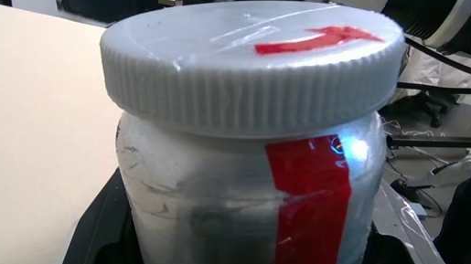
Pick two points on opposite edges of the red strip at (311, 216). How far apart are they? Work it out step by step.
True size ≈ 1.3 cm
Edge pixels: (279, 218), (346, 214)
Apparent size = √((346 − 279)² + (218 − 214)²) = 67 px
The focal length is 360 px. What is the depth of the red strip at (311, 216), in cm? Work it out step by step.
Distance = focal length × true size / apparent size = 360 × 1.3 / 67 = 7.0 cm
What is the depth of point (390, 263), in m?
0.078
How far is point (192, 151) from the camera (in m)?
0.066
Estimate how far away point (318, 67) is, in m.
0.056
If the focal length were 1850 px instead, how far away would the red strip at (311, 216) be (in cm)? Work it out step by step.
Distance = focal length × true size / apparent size = 1850 × 1.3 / 67 = 35.9 cm
